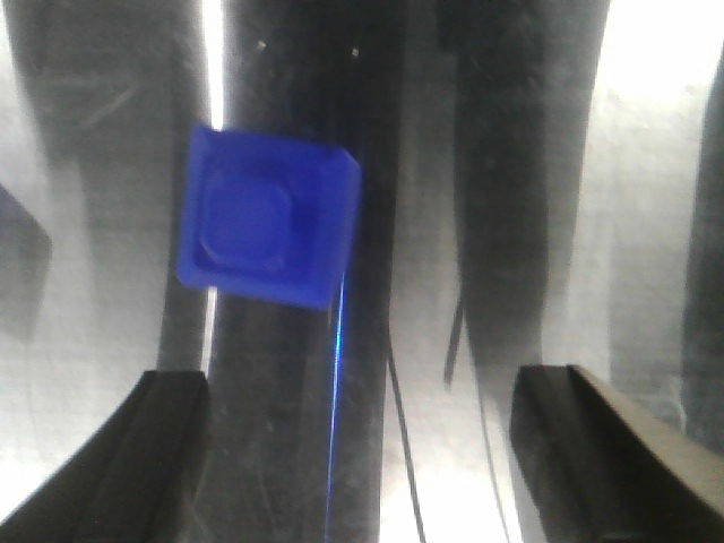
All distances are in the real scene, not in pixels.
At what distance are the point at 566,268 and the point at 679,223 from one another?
0.151ft

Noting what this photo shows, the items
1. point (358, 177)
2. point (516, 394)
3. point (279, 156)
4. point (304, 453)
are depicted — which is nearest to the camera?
point (516, 394)

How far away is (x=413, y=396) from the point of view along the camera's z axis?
0.753ft

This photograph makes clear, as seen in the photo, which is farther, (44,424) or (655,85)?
(44,424)

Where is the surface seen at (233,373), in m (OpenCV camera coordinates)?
(-0.052, 0.051, 0.232)

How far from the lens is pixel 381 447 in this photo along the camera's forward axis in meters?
0.232

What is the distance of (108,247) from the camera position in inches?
8.96

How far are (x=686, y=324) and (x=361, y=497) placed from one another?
5.85 inches

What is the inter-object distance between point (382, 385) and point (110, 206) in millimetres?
132

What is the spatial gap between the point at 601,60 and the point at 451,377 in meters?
0.136

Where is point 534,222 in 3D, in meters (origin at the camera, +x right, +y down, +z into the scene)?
(0.069, -0.012, 0.221)

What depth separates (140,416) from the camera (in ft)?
0.312

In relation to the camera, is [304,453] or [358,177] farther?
[304,453]

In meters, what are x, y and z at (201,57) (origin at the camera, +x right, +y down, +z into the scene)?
(-0.062, -0.076, 0.221)

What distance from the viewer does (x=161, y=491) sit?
0.264 feet

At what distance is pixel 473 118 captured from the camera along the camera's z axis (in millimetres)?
218

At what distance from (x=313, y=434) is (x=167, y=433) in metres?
0.149

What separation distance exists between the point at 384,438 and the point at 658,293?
124mm

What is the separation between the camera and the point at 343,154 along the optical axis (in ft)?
0.531

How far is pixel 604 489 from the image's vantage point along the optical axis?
8.0 centimetres

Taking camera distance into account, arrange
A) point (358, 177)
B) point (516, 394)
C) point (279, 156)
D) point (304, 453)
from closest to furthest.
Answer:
point (516, 394)
point (279, 156)
point (358, 177)
point (304, 453)

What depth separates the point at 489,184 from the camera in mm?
221

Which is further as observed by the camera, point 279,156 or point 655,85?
point 655,85
